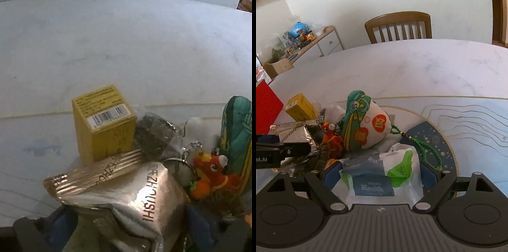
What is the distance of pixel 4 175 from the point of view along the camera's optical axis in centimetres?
19.7

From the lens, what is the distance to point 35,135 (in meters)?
0.227

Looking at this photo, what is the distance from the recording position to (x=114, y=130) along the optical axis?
0.502 feet

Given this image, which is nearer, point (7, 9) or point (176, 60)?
point (176, 60)

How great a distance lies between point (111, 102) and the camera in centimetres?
16.0

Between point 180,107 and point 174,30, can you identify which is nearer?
point 180,107

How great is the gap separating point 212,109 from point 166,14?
0.740 feet

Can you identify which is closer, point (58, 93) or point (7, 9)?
point (58, 93)

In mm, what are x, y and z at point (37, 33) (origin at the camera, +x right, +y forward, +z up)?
(-127, 342, 134)

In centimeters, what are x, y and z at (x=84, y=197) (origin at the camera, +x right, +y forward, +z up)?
(-2.2, 12.8, -3.6)

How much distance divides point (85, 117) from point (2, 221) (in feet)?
0.348

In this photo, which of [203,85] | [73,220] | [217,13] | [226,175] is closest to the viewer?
[73,220]

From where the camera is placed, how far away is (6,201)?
18.3 cm

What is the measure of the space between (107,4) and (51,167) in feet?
1.067

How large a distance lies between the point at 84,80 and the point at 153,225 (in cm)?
19.9

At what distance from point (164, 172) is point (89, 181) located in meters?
0.043

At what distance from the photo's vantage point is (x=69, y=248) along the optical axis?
164 millimetres

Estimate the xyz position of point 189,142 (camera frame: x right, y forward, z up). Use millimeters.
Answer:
(46, 183, -11)

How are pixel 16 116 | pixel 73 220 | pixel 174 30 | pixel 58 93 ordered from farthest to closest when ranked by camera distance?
pixel 174 30, pixel 58 93, pixel 16 116, pixel 73 220

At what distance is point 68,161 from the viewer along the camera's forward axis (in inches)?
8.37

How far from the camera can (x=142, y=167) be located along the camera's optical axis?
151mm

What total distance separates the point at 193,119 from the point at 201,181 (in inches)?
1.86

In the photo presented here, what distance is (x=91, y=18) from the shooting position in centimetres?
37.9
